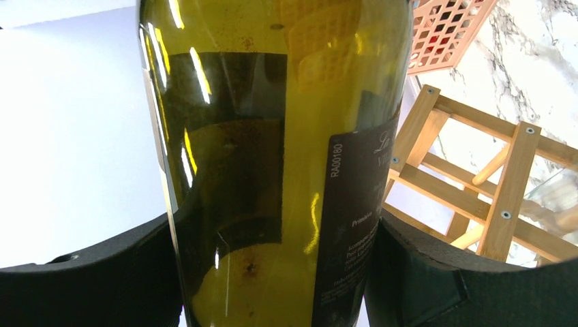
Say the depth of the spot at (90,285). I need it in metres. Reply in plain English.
I'd estimate 0.062 meters.

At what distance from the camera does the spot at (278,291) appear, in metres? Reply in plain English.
I'd estimate 0.078 meters.

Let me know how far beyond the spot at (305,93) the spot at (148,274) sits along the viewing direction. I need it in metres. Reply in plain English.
My estimate is 0.026 meters.

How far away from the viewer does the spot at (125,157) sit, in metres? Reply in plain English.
0.638 meters.

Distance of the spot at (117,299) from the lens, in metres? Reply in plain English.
Close to 0.072 meters.

